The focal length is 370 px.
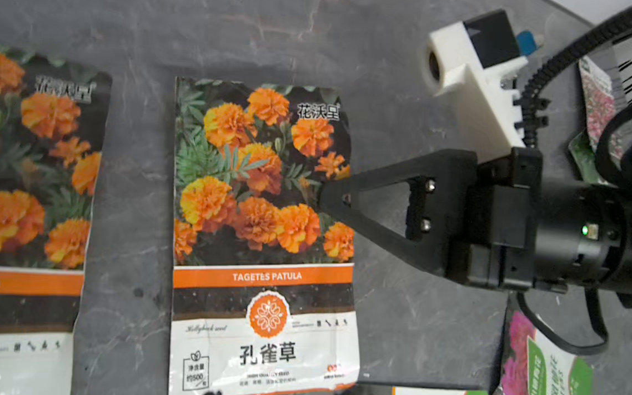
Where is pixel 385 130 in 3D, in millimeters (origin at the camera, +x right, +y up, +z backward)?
(58, 54, -330)

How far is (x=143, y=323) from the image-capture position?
0.190 meters

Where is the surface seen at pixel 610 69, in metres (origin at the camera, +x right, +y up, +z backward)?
(0.475, 0.197, -0.666)

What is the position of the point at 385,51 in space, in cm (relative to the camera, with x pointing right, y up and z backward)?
(6.2, 12.6, -35.0)

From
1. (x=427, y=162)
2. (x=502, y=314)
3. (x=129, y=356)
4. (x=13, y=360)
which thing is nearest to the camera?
(x=13, y=360)

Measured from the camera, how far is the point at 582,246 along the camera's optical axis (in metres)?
0.210

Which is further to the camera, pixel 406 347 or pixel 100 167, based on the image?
pixel 406 347

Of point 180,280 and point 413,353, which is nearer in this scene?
point 180,280

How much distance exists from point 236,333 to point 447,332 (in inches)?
7.59

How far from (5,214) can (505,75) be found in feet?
0.884

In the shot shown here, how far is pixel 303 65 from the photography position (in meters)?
0.290

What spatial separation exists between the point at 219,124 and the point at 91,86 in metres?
0.073

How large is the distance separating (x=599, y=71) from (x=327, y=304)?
63.1 cm

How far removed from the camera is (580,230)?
8.26 inches

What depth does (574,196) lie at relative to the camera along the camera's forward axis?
0.216m

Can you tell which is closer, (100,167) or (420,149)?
(100,167)

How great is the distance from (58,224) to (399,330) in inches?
9.51

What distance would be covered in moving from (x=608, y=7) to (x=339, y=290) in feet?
2.372

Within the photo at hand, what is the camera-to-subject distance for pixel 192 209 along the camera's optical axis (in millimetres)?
209

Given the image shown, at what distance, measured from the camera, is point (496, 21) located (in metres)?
0.223

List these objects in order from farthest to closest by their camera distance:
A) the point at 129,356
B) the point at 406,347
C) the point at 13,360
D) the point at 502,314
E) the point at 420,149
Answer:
the point at 502,314, the point at 420,149, the point at 406,347, the point at 129,356, the point at 13,360

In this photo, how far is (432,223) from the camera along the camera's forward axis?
8.51 inches

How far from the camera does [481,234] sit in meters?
0.196
